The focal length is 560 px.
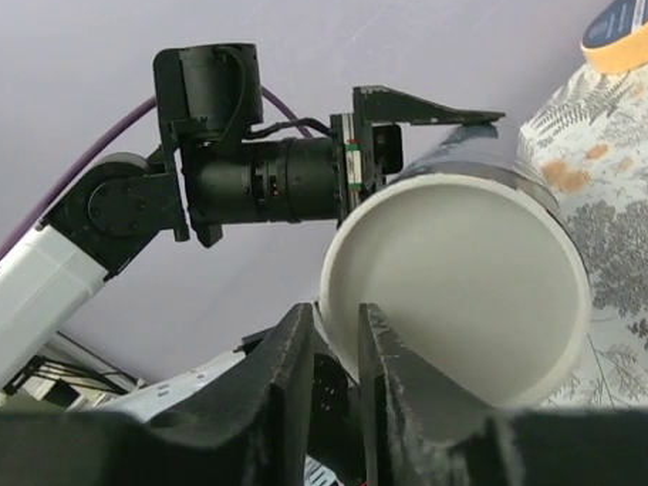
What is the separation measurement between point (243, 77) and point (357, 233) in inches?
9.17

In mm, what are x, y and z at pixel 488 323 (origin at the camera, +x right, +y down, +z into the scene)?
(45, 22, 150)

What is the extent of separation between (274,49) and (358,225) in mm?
548

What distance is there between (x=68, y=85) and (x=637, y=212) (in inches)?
23.31

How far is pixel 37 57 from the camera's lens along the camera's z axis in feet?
2.01

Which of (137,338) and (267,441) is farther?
(137,338)

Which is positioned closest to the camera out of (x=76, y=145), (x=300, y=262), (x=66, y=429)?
(x=66, y=429)

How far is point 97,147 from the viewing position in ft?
1.22

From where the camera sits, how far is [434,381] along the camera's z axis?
9.0 centimetres

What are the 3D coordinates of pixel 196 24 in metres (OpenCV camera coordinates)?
(-0.143, -0.245, 0.629)

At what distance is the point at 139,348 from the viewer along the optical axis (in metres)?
0.76

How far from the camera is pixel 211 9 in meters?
0.62

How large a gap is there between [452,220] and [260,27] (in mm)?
561

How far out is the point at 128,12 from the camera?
613mm

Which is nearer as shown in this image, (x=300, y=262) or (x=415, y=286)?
(x=415, y=286)

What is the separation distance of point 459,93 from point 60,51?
1.546 ft

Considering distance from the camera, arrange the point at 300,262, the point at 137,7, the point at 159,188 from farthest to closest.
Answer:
1. the point at 300,262
2. the point at 137,7
3. the point at 159,188

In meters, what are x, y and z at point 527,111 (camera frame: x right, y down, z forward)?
(0.269, -0.173, 0.726)

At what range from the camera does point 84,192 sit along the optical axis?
1.125 ft

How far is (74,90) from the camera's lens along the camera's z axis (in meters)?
0.63

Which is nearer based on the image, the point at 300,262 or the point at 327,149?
the point at 327,149

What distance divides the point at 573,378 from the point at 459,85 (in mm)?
429

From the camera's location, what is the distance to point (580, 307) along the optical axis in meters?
0.14
